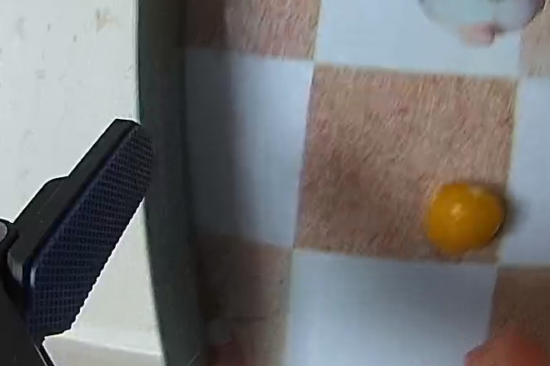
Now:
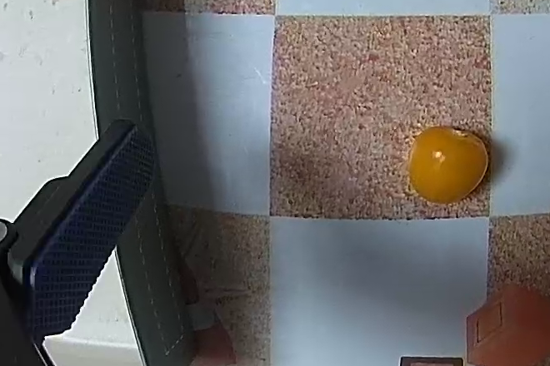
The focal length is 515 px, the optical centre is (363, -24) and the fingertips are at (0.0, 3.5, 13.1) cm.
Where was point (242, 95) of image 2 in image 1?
[276, 135]
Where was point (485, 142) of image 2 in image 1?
[501, 198]
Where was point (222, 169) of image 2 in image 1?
[251, 202]
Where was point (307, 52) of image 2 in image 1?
[341, 100]
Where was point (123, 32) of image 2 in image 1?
[165, 65]
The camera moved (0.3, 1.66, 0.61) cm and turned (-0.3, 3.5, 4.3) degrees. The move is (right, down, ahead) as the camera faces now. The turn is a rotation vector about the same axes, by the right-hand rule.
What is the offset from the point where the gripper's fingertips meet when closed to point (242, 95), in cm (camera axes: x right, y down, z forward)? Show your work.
Match in image 1: (276, 135)
Lens distortion: too large to triangulate
Estimated depth ≈ 15.0 cm
Right of the camera ≈ -3.7 cm
Down from the camera ≈ 3.6 cm
From the fingertips = (right, down, depth) − fingertips = (-3.7, 3.6, 15.0) − (0.0, 3.5, 13.1) = (-3.7, 0.1, 1.9) cm
Between the fingers? no
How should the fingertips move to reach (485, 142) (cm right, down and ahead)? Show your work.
Match in image 1: (501, 198)
Lens distortion: too large to triangulate
Estimated depth ≈ 14.4 cm
Right of the camera ≈ 3.6 cm
Down from the camera ≈ 4.9 cm
From the fingertips = (right, down, depth) − fingertips = (3.6, 4.9, 14.4) − (0.0, 3.5, 13.1) = (3.6, 1.4, 1.3) cm
Between the fingers? maybe
